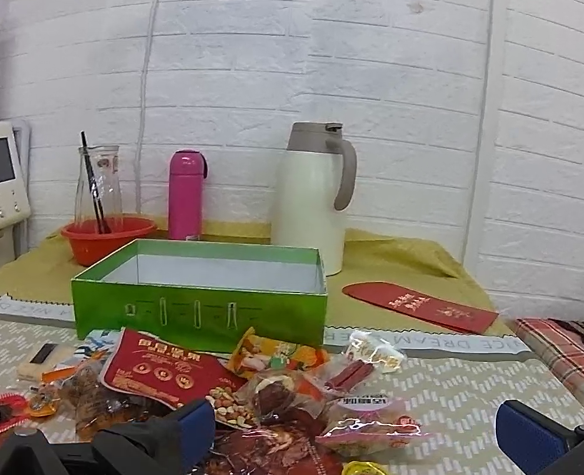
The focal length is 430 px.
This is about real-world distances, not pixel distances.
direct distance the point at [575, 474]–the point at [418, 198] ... 811mm
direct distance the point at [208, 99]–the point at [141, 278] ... 379mm
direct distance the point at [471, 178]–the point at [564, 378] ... 425mm
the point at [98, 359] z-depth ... 323mm
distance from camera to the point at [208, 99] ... 824mm
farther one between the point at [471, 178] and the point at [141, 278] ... The point at [471, 178]
